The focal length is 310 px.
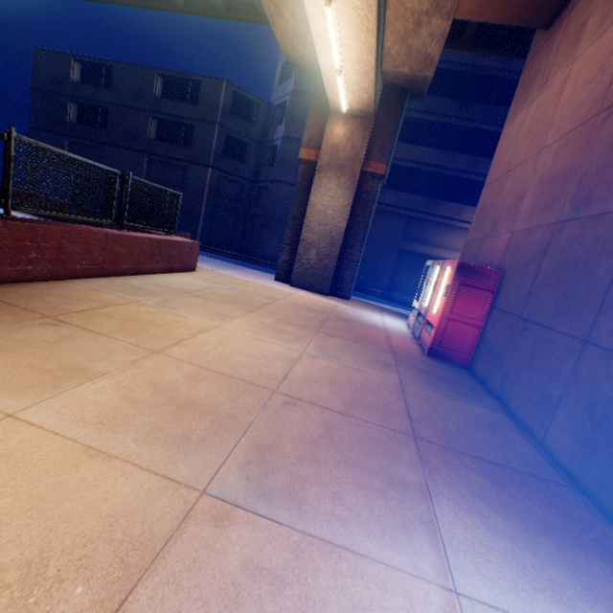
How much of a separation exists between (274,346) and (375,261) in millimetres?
18476

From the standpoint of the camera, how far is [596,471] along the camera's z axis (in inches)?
111

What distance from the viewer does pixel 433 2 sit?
6.10 m

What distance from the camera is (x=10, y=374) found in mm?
2555

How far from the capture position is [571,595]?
1.81 metres

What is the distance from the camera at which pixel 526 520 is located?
2.34m

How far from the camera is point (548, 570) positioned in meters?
1.94

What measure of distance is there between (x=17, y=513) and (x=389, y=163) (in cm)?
1184

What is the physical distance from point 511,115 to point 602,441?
833 cm

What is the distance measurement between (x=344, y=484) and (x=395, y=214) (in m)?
21.3

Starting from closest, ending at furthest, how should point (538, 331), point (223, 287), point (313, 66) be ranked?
point (538, 331)
point (223, 287)
point (313, 66)

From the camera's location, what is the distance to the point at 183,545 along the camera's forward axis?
61.4 inches

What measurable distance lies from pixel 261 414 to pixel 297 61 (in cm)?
1079

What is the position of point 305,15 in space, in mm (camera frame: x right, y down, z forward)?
(-34, -6917, 7293)

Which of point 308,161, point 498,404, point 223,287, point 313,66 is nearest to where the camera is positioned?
point 498,404

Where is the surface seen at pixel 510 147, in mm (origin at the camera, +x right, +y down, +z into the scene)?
(4863, -3770, 7289)

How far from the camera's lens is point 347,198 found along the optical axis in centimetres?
1068

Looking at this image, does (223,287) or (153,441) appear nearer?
(153,441)

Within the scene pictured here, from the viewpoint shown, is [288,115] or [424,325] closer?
[424,325]

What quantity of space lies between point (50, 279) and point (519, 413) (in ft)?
24.9

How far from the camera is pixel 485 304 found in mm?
6066

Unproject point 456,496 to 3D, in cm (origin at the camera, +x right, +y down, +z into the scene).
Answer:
(118, 149, 241)

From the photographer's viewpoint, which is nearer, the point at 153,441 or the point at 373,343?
the point at 153,441
